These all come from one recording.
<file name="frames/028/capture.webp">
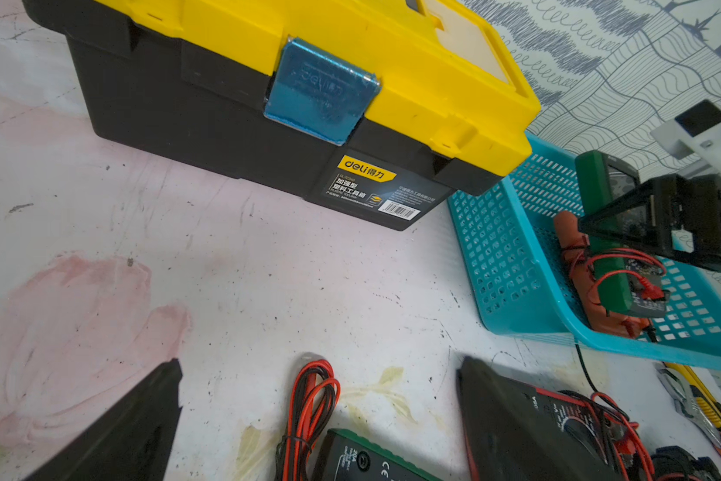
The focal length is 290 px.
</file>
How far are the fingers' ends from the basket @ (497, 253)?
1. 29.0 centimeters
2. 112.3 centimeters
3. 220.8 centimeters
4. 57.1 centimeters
1
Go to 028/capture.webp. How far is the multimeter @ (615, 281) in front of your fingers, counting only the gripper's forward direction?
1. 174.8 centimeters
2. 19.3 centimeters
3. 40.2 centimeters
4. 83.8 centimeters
2
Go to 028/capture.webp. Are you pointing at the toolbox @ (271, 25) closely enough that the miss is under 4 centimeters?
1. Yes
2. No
2
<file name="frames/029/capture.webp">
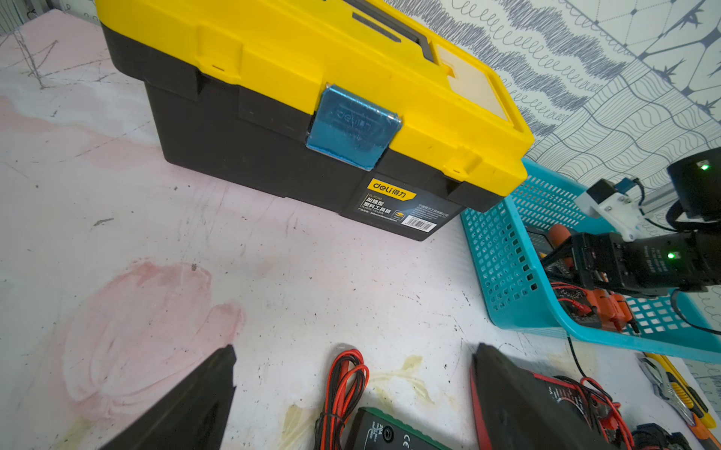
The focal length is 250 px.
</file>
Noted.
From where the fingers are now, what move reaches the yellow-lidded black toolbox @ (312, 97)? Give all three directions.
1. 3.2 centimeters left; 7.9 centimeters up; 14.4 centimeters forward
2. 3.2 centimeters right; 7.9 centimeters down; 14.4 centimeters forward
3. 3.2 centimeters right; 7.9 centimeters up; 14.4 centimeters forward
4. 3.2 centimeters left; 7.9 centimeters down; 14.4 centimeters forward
1
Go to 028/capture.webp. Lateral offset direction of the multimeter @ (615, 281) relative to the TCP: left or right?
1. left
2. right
2
